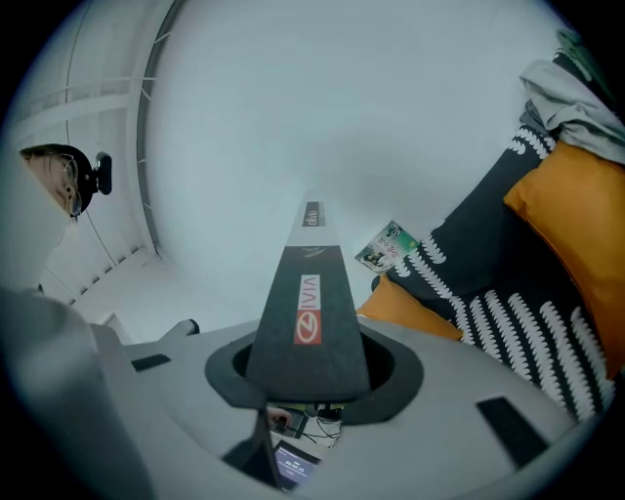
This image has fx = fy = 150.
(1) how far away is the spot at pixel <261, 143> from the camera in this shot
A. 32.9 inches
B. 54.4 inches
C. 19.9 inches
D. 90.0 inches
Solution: C
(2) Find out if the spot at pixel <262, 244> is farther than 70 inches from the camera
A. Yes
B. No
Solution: B
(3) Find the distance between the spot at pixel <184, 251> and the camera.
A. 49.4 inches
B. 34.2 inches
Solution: A
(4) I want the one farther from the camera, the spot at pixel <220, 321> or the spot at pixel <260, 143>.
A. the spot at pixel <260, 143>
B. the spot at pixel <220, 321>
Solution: B
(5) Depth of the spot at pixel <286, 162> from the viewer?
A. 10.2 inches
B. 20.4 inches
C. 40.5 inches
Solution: B
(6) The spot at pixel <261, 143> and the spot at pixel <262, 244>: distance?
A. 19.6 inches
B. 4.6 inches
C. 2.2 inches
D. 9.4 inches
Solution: A
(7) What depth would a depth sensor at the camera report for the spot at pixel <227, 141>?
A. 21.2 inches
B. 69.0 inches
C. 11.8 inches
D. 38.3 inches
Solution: A
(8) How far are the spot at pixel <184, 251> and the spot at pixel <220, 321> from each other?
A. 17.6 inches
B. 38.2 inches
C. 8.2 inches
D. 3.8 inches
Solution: B
